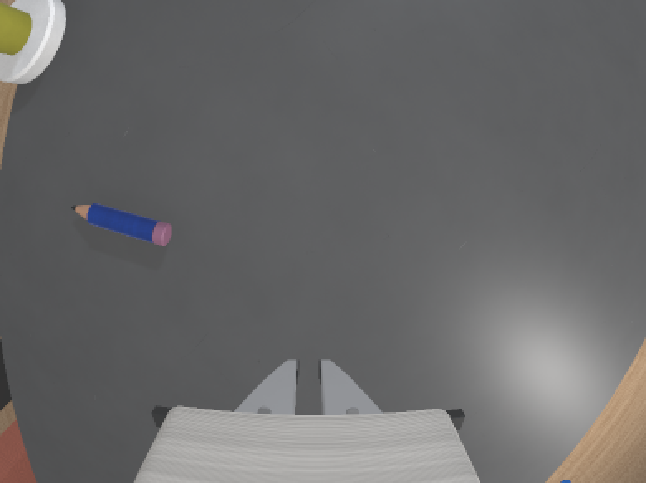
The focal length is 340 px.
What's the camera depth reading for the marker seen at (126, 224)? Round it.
About 22 centimetres.
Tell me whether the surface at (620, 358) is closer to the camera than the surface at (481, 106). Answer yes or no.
No.
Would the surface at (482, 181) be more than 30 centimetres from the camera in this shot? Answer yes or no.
No.
